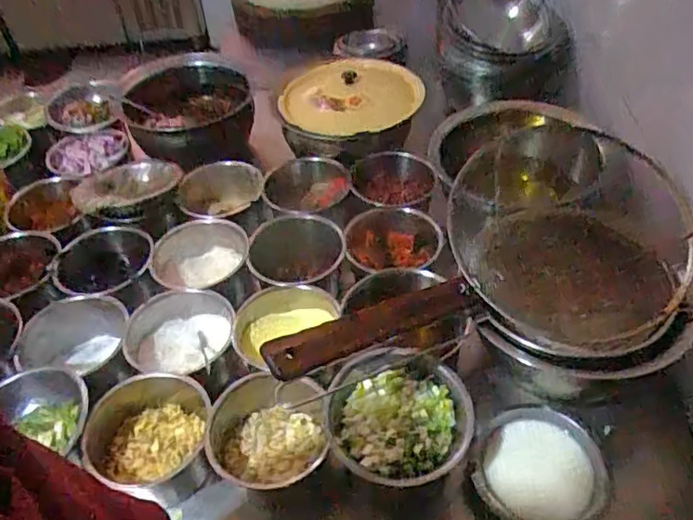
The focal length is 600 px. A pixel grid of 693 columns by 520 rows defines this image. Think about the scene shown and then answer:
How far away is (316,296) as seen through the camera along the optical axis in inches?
34.49

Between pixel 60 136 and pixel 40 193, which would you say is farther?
pixel 60 136

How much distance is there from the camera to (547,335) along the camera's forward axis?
73.1 cm

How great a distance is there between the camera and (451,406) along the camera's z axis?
0.712m

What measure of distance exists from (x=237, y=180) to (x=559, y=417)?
2.126ft

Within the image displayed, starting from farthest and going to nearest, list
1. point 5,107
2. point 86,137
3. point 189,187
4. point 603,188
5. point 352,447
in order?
point 5,107 > point 86,137 > point 189,187 > point 603,188 > point 352,447

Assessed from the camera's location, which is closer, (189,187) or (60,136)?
(189,187)

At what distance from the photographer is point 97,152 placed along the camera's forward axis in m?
1.157

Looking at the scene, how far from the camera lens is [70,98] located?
1.282 m

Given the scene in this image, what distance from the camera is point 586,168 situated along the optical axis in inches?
37.43

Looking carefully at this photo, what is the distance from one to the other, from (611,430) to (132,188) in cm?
88.6

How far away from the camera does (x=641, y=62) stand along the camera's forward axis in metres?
0.881

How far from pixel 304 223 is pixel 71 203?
403 mm

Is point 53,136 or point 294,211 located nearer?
point 294,211

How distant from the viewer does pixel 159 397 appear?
0.808 metres

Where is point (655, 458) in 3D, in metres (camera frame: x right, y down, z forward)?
(0.371, 0.238, 0.726)

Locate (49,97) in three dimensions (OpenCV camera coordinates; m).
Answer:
(-0.645, -0.355, 1.314)

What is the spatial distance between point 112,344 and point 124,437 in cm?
20.8

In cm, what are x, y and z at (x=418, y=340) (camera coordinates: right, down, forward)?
(8.7, 9.7, 72.6)

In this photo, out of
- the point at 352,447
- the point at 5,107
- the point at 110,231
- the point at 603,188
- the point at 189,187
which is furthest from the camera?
the point at 5,107

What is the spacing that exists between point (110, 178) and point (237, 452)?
2.006 ft

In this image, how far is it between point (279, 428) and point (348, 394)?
123mm

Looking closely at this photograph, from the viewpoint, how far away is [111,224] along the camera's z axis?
1.027 m
